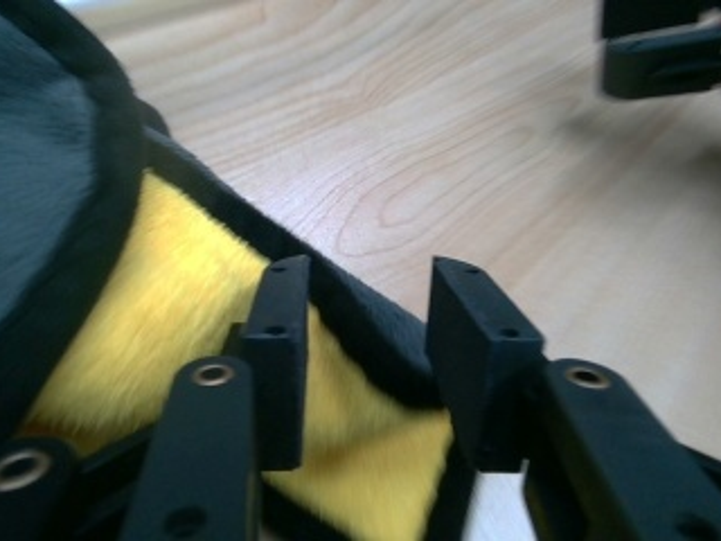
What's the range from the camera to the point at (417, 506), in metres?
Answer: 0.101
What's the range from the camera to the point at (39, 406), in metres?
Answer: 0.085
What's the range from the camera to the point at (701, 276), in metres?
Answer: 0.207
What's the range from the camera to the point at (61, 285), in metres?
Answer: 0.093
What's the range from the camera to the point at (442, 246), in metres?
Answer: 0.176
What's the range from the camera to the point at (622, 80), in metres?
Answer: 0.200
